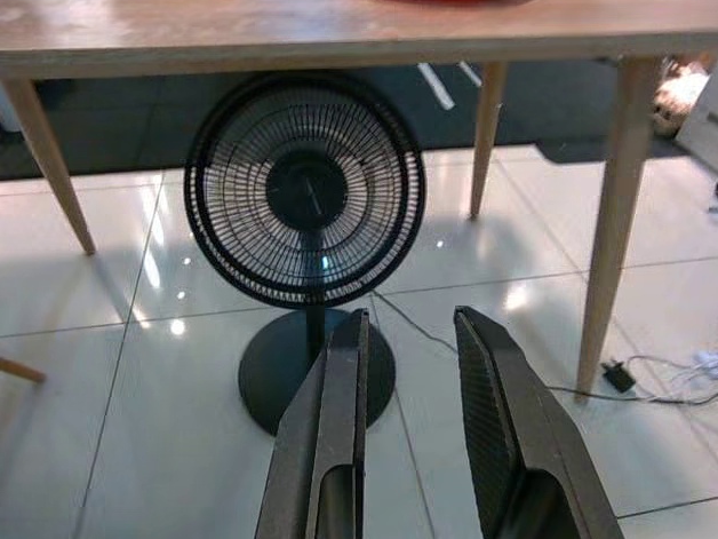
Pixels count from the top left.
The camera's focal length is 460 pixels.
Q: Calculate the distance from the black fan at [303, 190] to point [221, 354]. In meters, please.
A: Somewhere around 0.51 m.
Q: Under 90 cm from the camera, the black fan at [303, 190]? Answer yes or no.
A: yes
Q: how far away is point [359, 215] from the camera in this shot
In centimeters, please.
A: That's 62 cm.
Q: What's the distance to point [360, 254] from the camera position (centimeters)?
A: That's 62 cm.
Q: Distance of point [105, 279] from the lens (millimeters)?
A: Roughly 1091 mm from the viewpoint.
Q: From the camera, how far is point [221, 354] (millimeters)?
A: That's 966 mm.
